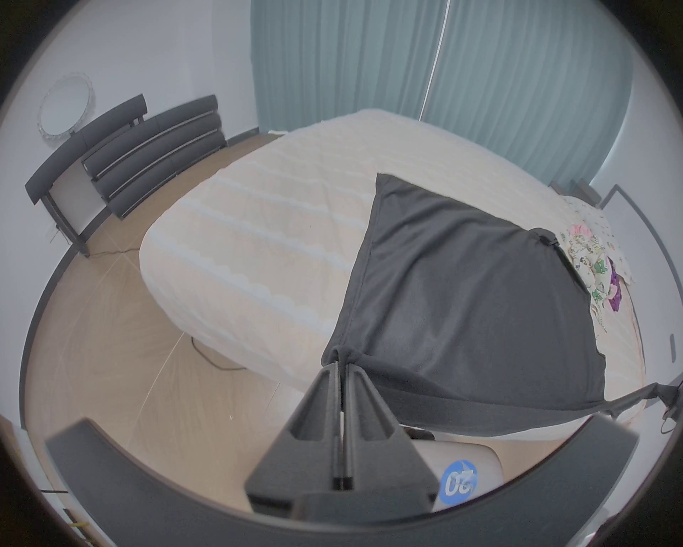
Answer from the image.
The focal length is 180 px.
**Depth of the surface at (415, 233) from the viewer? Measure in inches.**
9.9 in.

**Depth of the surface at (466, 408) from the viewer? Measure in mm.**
128 mm.

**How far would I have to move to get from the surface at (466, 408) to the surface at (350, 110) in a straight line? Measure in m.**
1.963 m.

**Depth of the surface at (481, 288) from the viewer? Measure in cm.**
21.2 cm.

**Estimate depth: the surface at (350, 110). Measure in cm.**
130.6 cm.

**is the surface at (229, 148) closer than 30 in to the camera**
No.

